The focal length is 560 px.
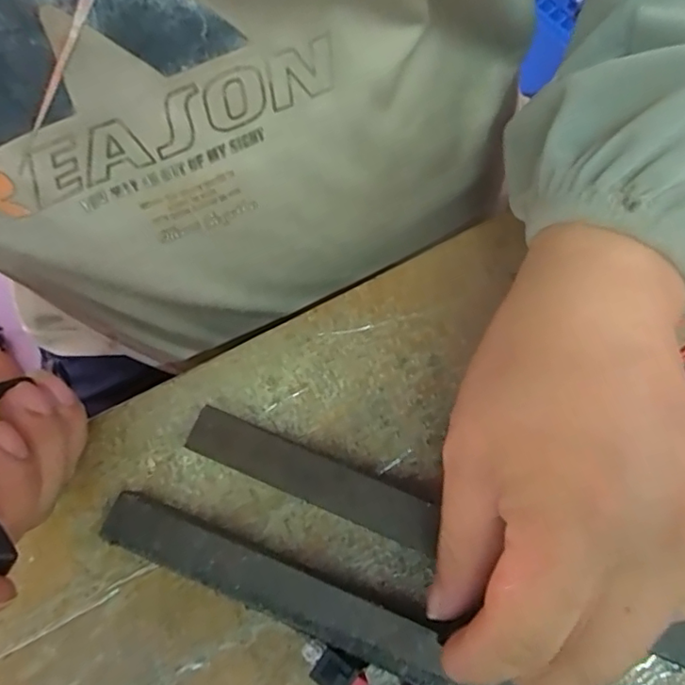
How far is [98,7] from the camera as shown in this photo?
0.628ft

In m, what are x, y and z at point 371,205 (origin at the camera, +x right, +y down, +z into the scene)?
(0.014, -0.063, 0.260)

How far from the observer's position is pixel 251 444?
0.783 feet

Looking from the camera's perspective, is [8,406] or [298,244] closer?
[8,406]

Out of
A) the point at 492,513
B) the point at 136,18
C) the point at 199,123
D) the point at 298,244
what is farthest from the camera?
the point at 298,244

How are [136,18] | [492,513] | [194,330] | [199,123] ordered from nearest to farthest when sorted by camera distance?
1. [492,513]
2. [136,18]
3. [199,123]
4. [194,330]

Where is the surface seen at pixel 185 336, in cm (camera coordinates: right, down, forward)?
(-8.2, -0.3, 30.5)

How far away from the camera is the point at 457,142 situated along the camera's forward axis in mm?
270

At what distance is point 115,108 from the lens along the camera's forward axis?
0.214 m

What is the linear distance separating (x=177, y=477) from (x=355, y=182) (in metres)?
0.152

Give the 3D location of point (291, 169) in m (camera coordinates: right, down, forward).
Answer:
(-0.021, -0.074, 0.241)

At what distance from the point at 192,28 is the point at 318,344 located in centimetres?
13.3

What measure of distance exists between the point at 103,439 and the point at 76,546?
4.5 centimetres

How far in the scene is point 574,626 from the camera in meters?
0.139

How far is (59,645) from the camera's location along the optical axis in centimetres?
23.4

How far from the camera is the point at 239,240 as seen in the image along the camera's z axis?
0.840 ft

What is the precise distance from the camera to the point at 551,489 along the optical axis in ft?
0.447

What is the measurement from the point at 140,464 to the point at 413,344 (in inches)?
5.24

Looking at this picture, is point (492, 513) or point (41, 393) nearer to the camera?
point (492, 513)

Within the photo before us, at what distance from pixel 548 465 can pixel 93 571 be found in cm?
20.0

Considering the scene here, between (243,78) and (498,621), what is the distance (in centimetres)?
20.7

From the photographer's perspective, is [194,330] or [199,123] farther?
[194,330]

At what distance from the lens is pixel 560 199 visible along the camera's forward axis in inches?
7.27
